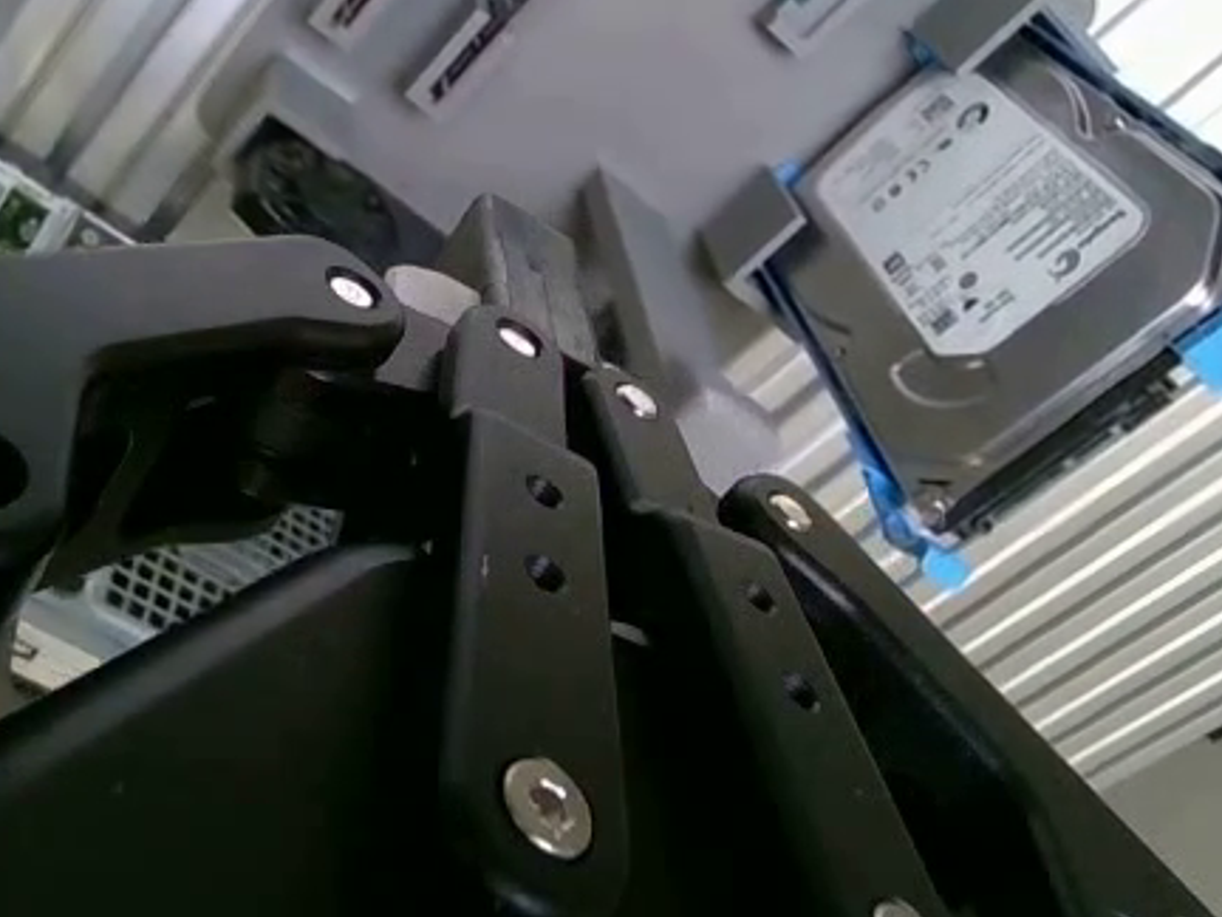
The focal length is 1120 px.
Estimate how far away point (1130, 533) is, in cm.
49.0
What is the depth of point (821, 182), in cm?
36.2
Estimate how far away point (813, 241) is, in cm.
35.2
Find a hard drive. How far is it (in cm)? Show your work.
Location: (1011, 250)
Edges: (850, 416), (1150, 127)
Apparent span = √((1150 - 850)² + (416 - 127)²) = 417 px
True span ≈ 10.3 cm
Distance from the camera = focal length × true span / apparent span = 1120 × 10.3 / 417 = 27.7 cm
